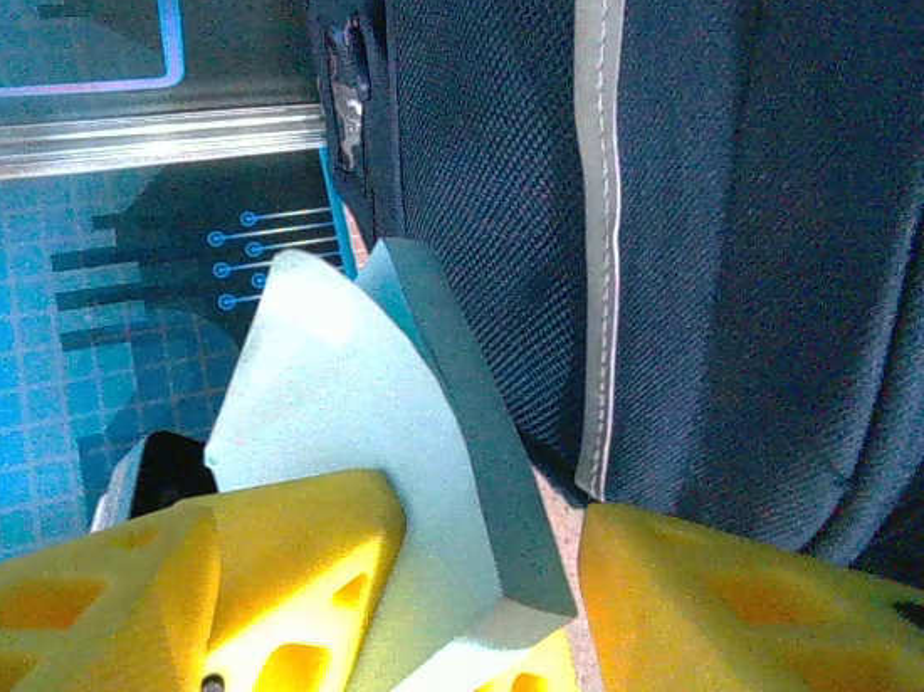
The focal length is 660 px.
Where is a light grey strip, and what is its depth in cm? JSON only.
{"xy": [71, 146], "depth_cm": 70.6}
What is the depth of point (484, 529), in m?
0.088
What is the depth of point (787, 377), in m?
0.098
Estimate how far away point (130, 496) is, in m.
0.177
